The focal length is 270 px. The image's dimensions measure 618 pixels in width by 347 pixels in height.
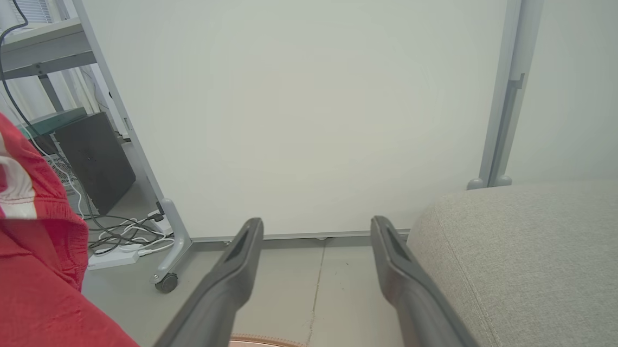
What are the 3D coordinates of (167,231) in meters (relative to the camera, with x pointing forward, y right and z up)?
(1.116, -0.591, -0.248)

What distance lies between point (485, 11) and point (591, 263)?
1.767 feet

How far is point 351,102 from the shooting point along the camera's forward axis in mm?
673

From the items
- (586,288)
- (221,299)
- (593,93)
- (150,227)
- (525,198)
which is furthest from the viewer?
(150,227)

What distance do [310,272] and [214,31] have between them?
2.258ft

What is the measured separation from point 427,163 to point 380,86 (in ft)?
0.82

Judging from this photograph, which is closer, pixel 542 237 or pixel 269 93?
pixel 542 237

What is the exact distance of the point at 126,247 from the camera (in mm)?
1025

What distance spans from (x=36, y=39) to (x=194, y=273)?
79.0cm

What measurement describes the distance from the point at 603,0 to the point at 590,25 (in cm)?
4.9

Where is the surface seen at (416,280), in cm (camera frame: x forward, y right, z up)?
(7.5, 3.1, -3.1)

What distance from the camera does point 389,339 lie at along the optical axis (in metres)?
0.58

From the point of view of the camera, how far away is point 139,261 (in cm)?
96.5

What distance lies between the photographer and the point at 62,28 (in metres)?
0.65

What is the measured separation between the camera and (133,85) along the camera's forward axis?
27.62 inches

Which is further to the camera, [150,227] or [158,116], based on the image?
[150,227]

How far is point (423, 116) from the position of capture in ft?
2.20

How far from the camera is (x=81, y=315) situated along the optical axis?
0.709ft

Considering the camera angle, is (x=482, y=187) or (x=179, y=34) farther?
(x=482, y=187)

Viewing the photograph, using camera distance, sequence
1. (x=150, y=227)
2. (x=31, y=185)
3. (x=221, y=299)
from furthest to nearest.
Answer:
(x=150, y=227)
(x=31, y=185)
(x=221, y=299)

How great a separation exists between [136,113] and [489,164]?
38.20 inches

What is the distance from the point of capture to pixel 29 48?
2.392ft

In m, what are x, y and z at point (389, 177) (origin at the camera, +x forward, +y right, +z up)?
(0.755, 0.228, -0.014)
